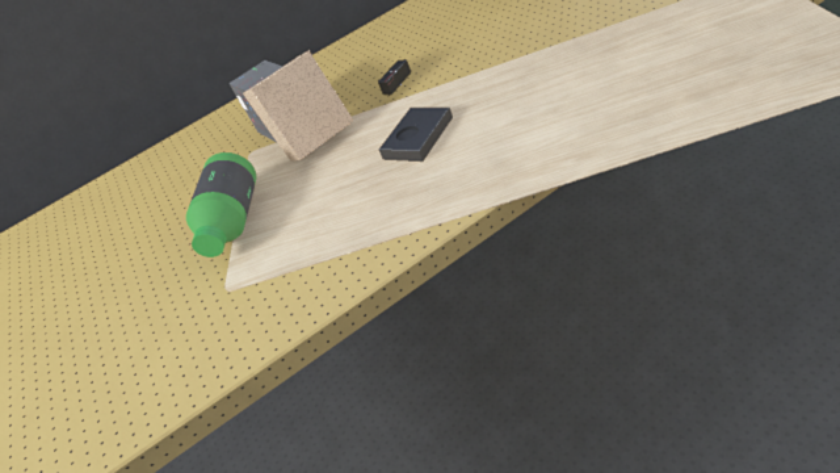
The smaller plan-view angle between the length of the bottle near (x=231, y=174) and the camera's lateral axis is 87 deg.
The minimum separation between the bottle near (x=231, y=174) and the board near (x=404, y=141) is 14cm.
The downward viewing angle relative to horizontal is 40 deg.
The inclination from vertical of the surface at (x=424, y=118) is 90 deg.
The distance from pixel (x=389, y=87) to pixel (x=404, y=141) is 14cm.
